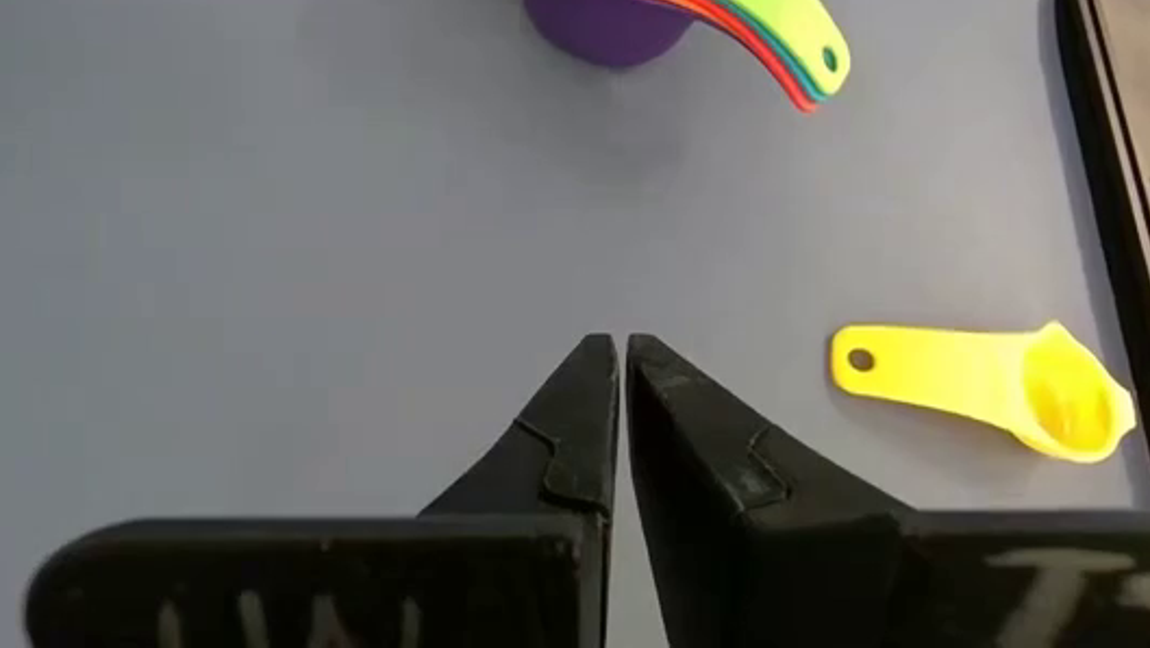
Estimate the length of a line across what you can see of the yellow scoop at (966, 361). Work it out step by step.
Actual span ≈ 12.7 cm
Edges: (855, 326), (1133, 414)
Apparent span = √((1133 - 855)² + (414 - 326)²) = 292 px
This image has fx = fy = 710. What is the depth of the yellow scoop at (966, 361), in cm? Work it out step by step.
Depth = focal length × actual span / apparent span = 710 × 12.7 / 292 = 30.9 cm
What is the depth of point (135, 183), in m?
0.235
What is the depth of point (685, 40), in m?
0.336
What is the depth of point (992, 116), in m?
0.382
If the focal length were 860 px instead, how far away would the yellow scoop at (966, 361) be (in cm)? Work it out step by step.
Depth = focal length × actual span / apparent span = 860 × 12.7 / 292 = 37.4 cm
